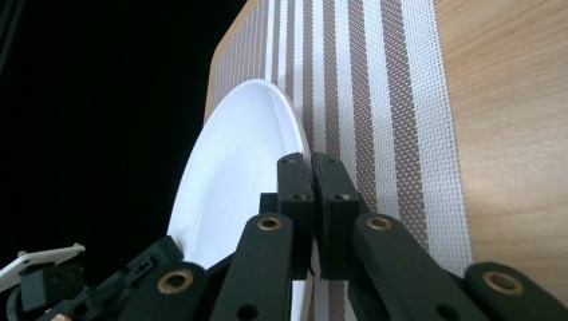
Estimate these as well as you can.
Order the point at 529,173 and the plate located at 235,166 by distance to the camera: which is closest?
the point at 529,173
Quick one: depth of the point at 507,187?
3.5 inches
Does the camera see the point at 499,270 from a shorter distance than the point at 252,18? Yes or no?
yes
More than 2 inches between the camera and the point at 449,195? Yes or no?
yes
